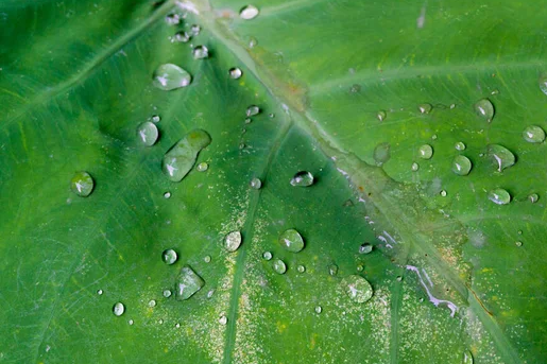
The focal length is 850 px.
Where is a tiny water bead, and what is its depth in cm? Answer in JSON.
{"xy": [184, 155], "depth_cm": 17.6}
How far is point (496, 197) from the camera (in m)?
0.17
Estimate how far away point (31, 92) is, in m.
0.18
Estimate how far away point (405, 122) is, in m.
0.17
